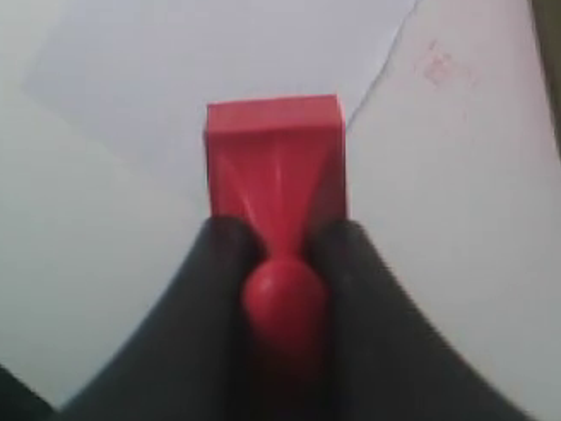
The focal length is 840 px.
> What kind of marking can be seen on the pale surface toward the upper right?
There is a small, faint, reddish smudge that looks like a patchy ink print.
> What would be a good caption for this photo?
A gripper holds a red stamp-like object over a pale surface.
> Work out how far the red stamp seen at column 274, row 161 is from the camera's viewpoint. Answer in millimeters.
115 mm
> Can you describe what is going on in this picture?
Two dark, blurry gripper fingers are holding a red object with a rounded knob and a wide rectangular end, which looks like a hand stamp. Beneath it is a pale, whitish surface with a faint reddish mark on it. Dark strips show at the right edge and in the lower left corner.
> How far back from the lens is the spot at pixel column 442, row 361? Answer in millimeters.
83 mm
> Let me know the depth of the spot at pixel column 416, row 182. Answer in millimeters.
289 mm
